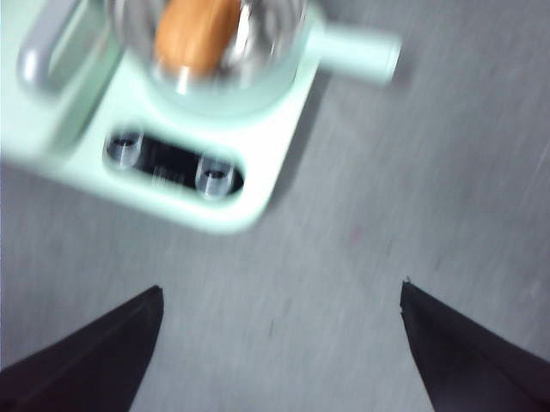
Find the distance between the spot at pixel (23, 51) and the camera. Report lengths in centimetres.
30.3
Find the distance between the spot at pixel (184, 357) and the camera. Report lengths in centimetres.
37.5
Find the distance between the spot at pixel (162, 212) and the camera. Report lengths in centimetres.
40.4
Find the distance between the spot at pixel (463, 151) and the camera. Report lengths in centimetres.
43.3
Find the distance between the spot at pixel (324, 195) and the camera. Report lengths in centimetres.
41.6
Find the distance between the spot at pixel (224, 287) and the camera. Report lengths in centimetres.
39.0
